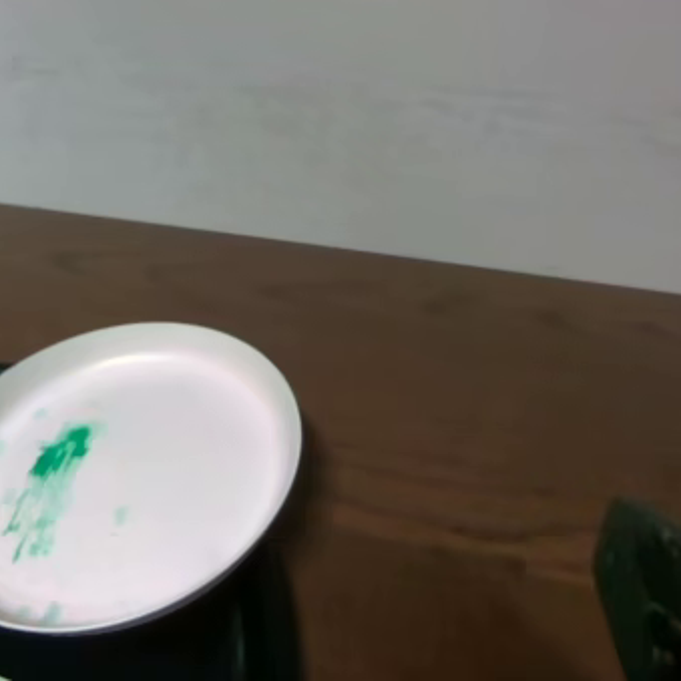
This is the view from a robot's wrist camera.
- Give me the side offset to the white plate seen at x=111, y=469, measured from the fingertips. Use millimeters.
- The left-right offset of the white plate seen at x=111, y=469 with respect to the end effector is 78 mm left.
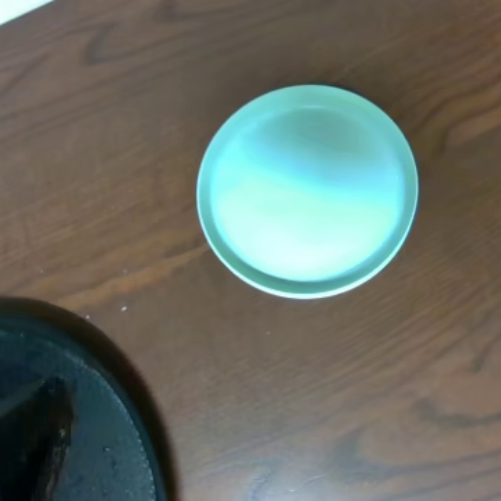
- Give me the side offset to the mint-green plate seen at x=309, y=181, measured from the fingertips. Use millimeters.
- The left-right offset of the mint-green plate seen at x=309, y=181 with respect to the end effector is 17 mm right.
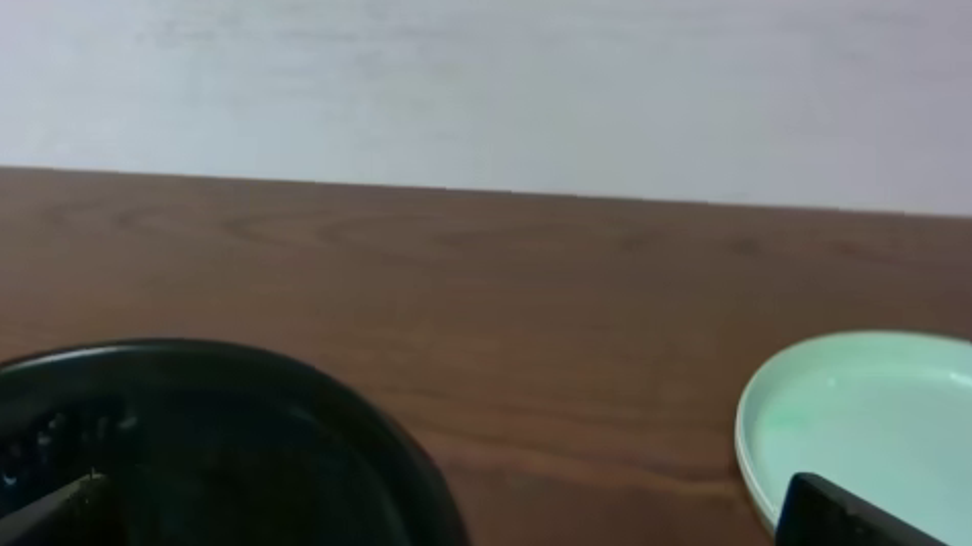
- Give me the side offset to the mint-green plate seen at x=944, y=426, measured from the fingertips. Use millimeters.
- The left-right offset of the mint-green plate seen at x=944, y=426 with respect to the end effector is 245 mm right.
